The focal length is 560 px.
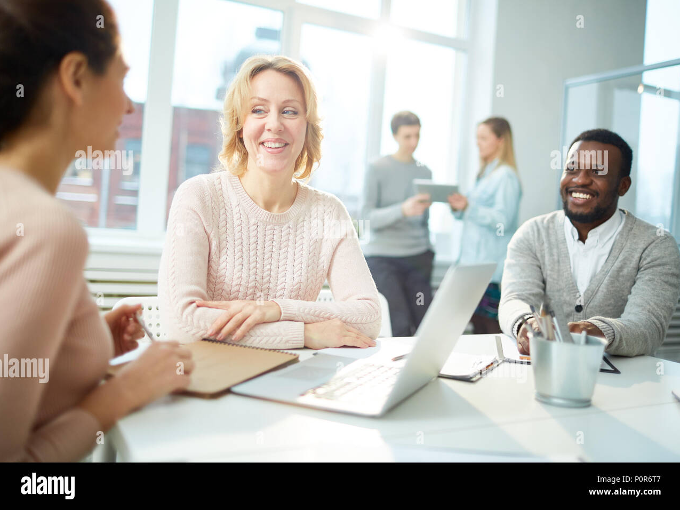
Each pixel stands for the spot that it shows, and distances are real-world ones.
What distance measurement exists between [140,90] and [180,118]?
26 cm

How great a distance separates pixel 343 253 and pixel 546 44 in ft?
11.2

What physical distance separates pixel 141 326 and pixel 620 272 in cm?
134

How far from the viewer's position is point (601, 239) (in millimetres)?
1736

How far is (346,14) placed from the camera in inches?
144

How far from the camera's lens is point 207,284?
1.45 m

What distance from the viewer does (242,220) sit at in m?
1.50

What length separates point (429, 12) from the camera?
13.2ft

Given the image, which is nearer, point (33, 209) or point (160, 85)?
point (33, 209)

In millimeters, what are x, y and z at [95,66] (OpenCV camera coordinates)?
(-321, -247, 736)

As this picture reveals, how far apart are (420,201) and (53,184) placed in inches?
98.3

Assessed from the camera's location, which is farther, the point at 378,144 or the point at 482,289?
the point at 378,144

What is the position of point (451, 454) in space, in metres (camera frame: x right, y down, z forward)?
(0.13, 0.23, 0.64)

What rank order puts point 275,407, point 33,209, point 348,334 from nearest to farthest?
point 33,209, point 275,407, point 348,334

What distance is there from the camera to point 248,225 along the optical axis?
150cm

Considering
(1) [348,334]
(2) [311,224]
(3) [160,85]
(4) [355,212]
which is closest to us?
(1) [348,334]

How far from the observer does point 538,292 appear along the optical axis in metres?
1.63

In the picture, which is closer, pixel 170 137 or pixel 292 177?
pixel 292 177

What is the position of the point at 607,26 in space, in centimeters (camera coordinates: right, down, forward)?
(211, -180, 442)

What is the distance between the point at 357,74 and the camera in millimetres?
3781

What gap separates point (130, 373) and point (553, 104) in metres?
4.15

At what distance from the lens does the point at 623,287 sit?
5.41 ft

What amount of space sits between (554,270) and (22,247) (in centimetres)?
150
